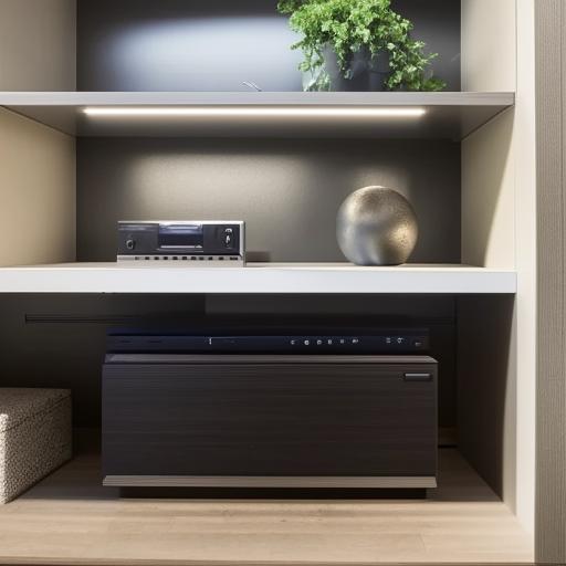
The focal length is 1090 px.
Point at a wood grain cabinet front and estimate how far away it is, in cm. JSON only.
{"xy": [269, 421], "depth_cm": 174.7}
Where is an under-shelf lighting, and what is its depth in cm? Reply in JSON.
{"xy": [252, 113], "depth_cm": 181.8}
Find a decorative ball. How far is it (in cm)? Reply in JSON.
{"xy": [376, 227], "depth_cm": 184.9}
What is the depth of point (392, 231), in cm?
185.2
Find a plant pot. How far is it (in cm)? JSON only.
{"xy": [357, 72], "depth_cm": 185.2}
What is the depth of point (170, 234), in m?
1.809
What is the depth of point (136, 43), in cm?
208.3
